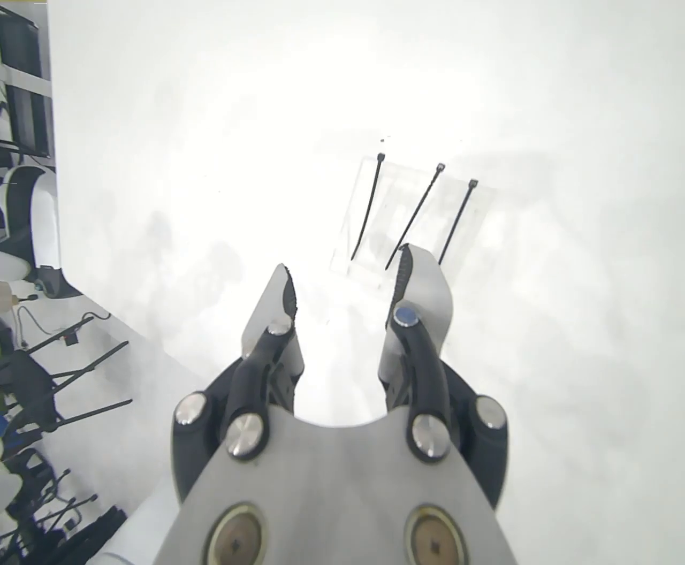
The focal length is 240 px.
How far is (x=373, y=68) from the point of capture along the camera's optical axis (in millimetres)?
197

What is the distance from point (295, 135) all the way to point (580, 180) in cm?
23.8

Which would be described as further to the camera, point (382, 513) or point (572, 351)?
point (572, 351)

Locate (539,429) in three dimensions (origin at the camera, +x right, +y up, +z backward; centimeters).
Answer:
(14.9, -13.8, -19.9)

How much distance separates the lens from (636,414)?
0.568 ft

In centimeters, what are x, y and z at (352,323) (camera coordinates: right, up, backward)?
(-0.9, -6.2, -24.9)

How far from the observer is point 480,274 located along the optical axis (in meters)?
0.20

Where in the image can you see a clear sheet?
[374, 268]

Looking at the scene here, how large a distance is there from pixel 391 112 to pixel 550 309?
0.663 ft

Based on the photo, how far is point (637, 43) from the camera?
14.2cm

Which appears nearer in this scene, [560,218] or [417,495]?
[417,495]

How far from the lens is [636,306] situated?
0.16m

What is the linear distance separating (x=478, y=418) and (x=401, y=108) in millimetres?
215

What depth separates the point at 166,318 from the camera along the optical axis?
36.3 centimetres

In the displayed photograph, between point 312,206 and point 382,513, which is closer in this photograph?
point 382,513

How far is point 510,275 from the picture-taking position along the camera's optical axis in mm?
189

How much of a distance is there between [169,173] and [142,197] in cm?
7.0

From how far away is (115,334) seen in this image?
1.75m
